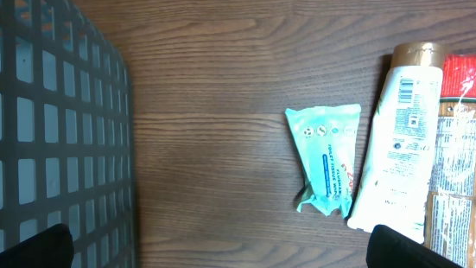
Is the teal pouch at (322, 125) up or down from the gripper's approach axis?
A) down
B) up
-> A) down
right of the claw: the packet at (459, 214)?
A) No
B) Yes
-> B) Yes
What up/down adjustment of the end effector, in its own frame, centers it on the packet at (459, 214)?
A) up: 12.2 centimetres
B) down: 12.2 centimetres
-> B) down: 12.2 centimetres
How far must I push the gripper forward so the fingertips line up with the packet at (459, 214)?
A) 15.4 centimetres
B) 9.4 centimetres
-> A) 15.4 centimetres
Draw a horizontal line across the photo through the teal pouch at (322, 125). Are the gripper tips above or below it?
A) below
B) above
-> A) below
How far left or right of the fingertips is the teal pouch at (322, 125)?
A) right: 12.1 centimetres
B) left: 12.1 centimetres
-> A) right: 12.1 centimetres
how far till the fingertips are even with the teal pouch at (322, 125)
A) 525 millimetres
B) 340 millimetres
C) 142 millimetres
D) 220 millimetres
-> D) 220 millimetres
